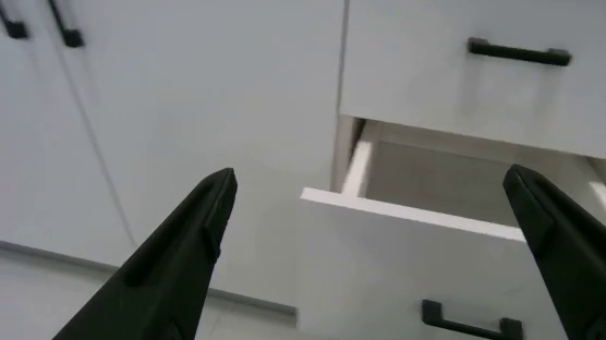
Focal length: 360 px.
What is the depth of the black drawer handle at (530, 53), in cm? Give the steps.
Actual size: about 10.0 cm
Edges: (468, 45), (570, 59)
Size in pixels = sqrt((570 - 468)^2 + (59 - 45)^2) = 103 px
Distance from the camera = focal length * actual size / size in pixels = 360 * 10.0 / 103 = 35.0 cm
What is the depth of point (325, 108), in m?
0.444
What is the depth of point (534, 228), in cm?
10.9
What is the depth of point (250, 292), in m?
0.675
